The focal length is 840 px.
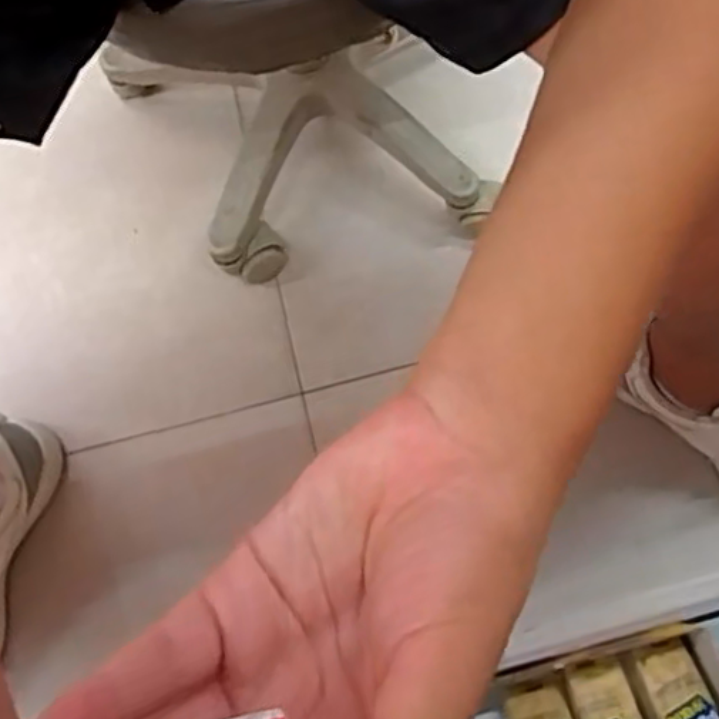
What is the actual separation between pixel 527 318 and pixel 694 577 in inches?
23.37

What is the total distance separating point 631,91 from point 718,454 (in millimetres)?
543

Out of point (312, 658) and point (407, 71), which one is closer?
point (312, 658)

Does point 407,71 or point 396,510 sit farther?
point 407,71

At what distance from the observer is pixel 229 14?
1.688 ft

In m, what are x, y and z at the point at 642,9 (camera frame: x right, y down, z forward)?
(0.086, -0.107, 0.244)

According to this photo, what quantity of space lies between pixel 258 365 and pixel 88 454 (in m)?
0.180

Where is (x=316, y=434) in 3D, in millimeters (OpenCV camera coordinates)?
(-39, 70, 814)

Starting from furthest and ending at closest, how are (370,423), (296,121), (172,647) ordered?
(296,121) → (370,423) → (172,647)

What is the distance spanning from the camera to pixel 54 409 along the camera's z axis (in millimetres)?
845

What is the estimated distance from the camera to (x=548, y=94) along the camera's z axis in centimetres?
27.0

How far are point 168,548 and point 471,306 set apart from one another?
610 mm

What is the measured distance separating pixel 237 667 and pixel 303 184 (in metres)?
0.686

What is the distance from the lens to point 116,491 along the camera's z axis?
0.821 metres

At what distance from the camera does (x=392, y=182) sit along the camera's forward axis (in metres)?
0.853

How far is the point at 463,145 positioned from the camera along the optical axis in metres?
0.875

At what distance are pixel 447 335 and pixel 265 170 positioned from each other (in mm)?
563

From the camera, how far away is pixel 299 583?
0.240m

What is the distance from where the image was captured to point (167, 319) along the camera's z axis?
868 millimetres

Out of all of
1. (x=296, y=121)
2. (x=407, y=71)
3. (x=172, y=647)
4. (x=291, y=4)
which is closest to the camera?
(x=172, y=647)

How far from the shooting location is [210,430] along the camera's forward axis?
837 mm

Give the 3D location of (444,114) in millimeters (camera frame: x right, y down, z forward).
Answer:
(91, -262, 876)

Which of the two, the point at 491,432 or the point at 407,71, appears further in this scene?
the point at 407,71
